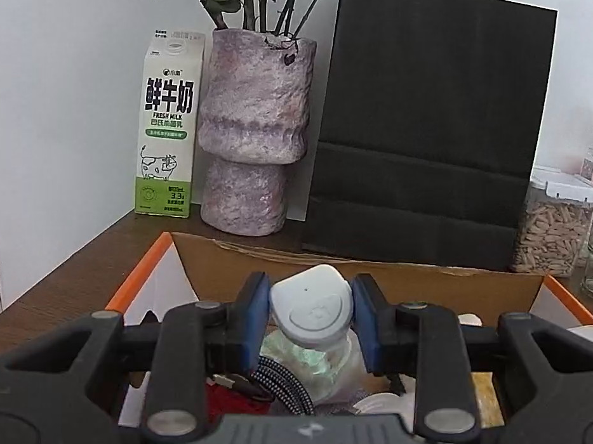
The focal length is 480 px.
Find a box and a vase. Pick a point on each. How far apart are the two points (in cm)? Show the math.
Box: pixel (173, 65), depth ≈ 54.3 cm
Vase: pixel (254, 111), depth ≈ 51.6 cm
Offset across the image ≈ 11.9 cm
Depth offset = 54.3 - 51.6 = 2.7 cm
Total distance = sqrt(offset across the image^2 + depth offset^2) = sqrt(11.9^2 + 2.7^2) = 12.2 cm
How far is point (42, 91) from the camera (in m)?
0.665
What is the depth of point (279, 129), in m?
0.531
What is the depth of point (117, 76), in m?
0.651
